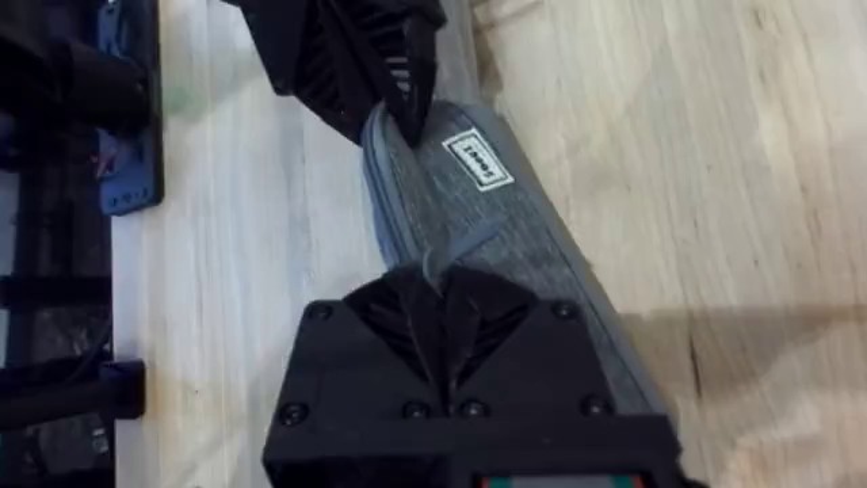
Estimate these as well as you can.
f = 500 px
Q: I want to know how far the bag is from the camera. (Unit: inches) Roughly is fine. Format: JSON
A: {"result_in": 9}
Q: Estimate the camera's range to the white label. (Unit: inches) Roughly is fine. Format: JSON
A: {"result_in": 9}
